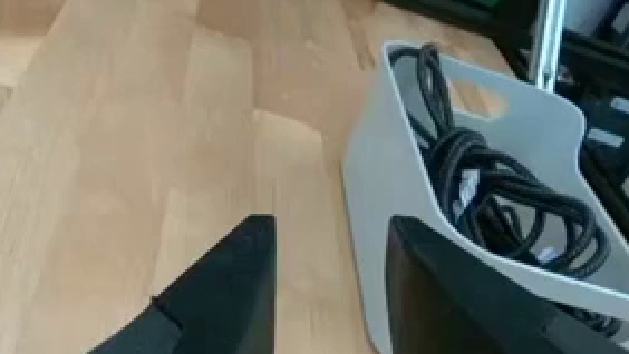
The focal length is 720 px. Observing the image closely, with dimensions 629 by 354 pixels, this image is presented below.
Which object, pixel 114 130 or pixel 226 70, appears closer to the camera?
pixel 114 130

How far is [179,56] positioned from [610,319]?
32.9 centimetres

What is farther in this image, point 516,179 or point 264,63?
point 264,63

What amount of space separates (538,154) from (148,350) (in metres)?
0.440

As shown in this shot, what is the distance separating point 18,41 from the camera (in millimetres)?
439

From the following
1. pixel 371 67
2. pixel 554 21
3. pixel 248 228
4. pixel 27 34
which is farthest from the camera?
pixel 554 21

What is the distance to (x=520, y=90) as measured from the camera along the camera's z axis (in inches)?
18.46

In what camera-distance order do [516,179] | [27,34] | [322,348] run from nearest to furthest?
[322,348] → [516,179] → [27,34]

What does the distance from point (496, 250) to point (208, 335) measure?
1.047 feet

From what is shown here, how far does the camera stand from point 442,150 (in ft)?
1.273

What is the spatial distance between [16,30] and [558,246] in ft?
1.151

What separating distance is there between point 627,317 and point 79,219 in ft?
0.791

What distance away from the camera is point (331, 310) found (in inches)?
14.21

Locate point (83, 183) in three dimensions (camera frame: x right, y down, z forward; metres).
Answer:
(-0.117, 0.003, 0.360)

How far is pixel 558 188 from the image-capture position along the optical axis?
1.482 feet

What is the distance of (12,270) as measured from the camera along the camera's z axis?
29.8 cm

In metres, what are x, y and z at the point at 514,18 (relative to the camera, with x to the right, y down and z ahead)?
(0.221, -0.178, 0.812)

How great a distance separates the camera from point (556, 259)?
360mm

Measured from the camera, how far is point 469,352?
79 millimetres

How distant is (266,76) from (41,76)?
0.174 meters

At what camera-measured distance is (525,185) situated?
37.9 cm

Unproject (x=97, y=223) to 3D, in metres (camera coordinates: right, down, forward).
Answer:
(-0.104, 0.022, 0.340)

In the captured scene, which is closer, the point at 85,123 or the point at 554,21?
the point at 85,123
